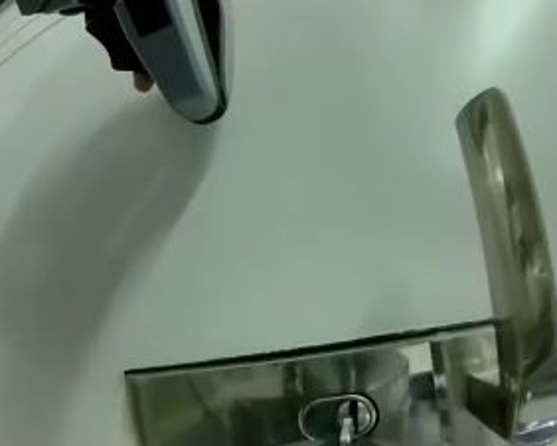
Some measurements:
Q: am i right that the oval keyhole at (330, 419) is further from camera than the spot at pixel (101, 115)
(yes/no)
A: no
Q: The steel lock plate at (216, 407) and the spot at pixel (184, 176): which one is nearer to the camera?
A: the steel lock plate at (216, 407)
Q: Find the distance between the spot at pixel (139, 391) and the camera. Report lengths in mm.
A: ~157 mm
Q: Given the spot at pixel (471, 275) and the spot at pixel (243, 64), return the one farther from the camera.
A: the spot at pixel (243, 64)
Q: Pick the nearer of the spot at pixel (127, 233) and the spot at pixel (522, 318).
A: the spot at pixel (522, 318)
